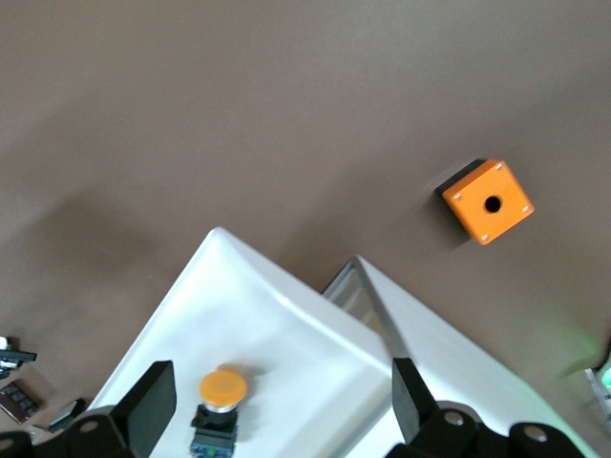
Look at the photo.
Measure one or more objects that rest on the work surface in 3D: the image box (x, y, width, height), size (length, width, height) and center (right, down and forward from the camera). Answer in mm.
- orange box: [436, 159, 99, 86], [86, 80, 64], [221, -40, 470] mm

